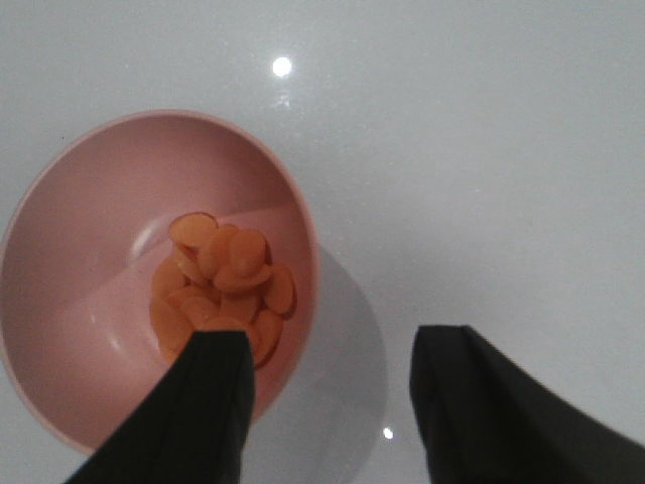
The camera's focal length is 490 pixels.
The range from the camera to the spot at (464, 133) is 240 millimetres.
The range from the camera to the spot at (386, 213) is 238 millimetres.
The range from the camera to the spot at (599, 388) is 210 millimetres.
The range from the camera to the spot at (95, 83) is 283 millimetres.
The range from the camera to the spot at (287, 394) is 229 millimetres.
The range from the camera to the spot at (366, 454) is 220 millimetres.
